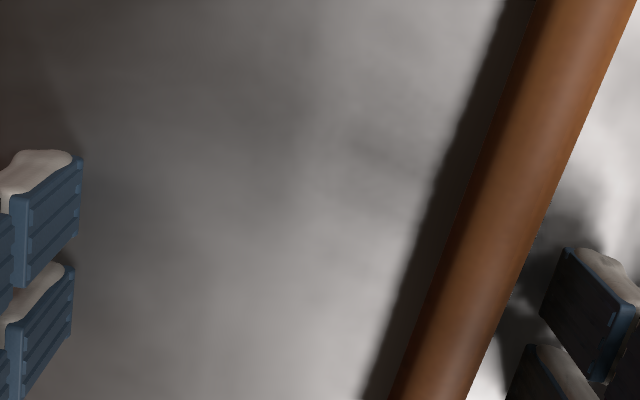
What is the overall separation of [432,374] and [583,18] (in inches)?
3.24

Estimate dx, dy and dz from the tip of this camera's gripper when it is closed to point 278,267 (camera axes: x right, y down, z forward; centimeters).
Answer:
(-0.8, -0.7, 0.1)

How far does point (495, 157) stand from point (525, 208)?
12mm

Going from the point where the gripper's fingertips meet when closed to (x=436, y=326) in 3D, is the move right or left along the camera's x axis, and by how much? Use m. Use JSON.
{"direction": "right", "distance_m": 0.028}

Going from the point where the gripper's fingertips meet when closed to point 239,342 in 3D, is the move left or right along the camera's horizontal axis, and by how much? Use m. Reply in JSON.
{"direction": "left", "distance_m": 0.019}

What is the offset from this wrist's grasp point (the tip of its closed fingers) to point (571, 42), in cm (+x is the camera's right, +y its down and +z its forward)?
(4.9, -5.3, -3.3)

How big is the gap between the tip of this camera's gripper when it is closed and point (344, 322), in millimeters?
13

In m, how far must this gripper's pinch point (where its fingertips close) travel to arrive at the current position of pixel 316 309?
0.007

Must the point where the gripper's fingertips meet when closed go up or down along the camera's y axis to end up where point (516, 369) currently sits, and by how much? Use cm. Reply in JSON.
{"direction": "down", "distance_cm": 2.1}

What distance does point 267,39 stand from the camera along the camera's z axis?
0.130 m

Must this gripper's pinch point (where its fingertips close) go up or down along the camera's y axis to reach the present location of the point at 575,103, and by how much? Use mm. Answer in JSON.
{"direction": "up", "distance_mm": 42}

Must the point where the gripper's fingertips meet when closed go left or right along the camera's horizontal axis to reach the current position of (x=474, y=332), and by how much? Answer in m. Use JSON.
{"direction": "right", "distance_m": 0.036}

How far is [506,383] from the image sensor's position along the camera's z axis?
16.3 centimetres

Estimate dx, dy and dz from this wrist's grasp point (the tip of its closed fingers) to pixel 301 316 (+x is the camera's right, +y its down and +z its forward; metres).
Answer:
(-0.003, 0.006, 0.007)

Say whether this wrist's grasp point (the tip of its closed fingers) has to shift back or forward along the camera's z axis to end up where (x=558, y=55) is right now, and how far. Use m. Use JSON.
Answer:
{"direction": "back", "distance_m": 0.031}

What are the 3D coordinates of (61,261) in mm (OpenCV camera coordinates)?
(-62, 15, 147)

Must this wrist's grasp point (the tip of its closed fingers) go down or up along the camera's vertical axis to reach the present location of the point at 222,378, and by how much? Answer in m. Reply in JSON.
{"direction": "down", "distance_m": 0.023}

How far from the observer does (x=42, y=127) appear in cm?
13.5

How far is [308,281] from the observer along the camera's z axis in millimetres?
151
